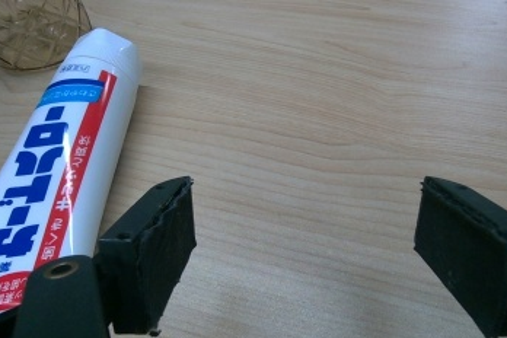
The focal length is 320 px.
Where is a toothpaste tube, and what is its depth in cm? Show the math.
Location: (34, 225)
Endpoints: (7, 160), (101, 213)
Apparent size = sqrt((101 - 7)^2 + (213 - 160)^2) = 108 px
Physical size ≈ 4.6 cm
Depth = focal length * physical size / apparent size = 320 * 4.6 / 108 = 13.6 cm
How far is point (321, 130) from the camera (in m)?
0.180
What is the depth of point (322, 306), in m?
0.125
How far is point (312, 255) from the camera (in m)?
0.137
